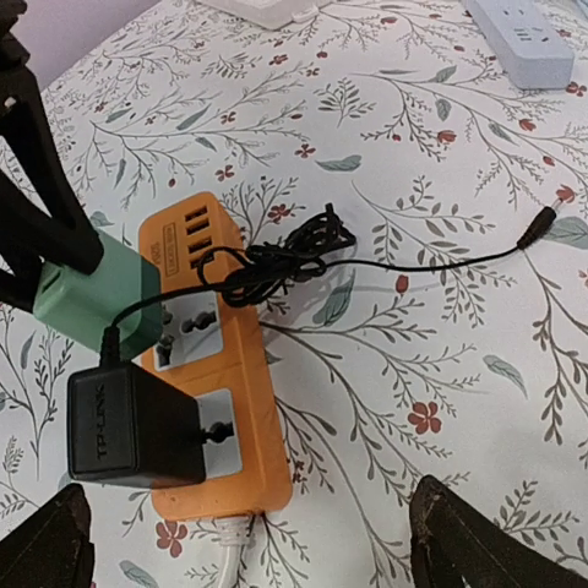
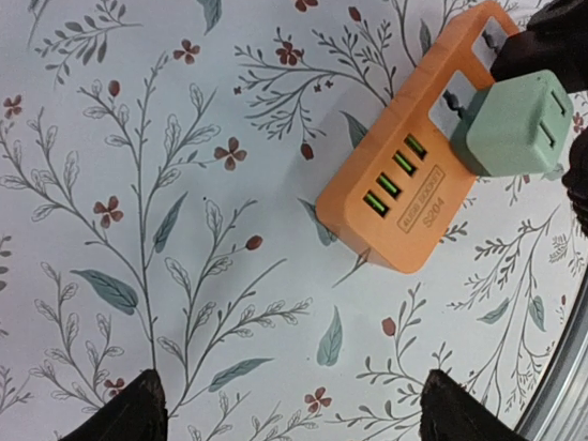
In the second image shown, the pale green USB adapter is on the right.
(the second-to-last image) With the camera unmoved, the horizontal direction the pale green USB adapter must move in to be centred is right.
